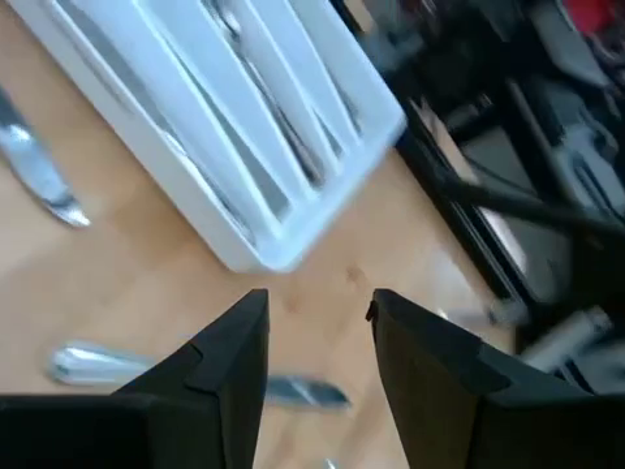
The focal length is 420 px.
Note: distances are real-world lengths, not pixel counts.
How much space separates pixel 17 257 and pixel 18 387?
65 millimetres

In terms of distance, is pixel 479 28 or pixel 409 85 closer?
pixel 479 28

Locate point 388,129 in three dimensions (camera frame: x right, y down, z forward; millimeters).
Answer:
(78, -108, 442)

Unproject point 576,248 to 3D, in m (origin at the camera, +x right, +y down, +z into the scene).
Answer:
(0.342, 0.018, 0.568)

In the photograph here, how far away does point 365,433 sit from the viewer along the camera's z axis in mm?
330

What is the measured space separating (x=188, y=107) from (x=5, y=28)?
0.116 m

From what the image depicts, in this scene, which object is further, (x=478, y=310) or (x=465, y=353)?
(x=478, y=310)

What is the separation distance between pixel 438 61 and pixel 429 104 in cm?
10.7

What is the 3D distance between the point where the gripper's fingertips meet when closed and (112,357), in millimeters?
164

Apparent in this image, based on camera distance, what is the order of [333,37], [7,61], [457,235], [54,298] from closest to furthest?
[54,298] → [7,61] → [333,37] → [457,235]

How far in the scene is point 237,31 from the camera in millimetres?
355

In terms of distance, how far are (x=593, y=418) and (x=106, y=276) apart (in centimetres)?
24.1

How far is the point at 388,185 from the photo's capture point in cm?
49.2

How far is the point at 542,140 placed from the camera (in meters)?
0.815

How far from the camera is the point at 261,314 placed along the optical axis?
3.51 inches

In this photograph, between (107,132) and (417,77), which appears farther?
(417,77)

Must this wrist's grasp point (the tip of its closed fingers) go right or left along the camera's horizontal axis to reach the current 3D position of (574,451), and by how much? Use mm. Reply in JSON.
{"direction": "right", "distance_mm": 25}

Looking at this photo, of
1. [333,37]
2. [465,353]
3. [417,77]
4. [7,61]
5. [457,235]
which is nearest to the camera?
[465,353]

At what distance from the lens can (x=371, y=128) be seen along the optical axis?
469 mm

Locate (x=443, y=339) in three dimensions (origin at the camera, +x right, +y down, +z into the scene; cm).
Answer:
(2.4, 1.9, 7.8)

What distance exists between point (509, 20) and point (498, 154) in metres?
0.500

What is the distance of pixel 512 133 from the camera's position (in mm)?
861

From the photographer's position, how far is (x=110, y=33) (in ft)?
0.911

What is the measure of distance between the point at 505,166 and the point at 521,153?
4.7 cm

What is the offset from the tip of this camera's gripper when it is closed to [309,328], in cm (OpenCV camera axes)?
(-0.6, 5.4, 22.0)

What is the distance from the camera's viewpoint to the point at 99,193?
249 millimetres

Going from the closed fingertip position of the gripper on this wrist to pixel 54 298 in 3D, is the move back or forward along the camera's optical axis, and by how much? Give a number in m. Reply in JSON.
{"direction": "forward", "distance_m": 0.102}
